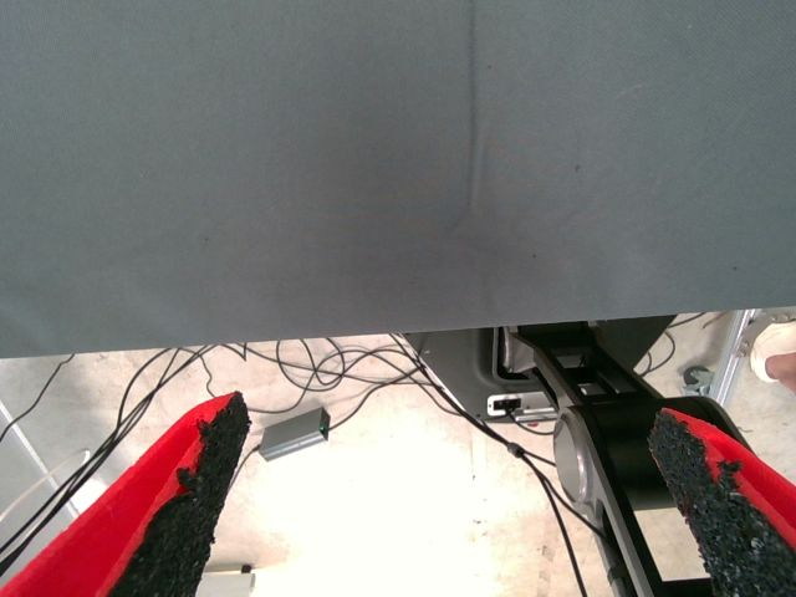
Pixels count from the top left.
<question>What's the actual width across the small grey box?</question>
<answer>roughly 0.09 m</answer>
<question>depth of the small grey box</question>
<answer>roughly 1.40 m</answer>
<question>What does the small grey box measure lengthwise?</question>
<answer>roughly 0.22 m</answer>
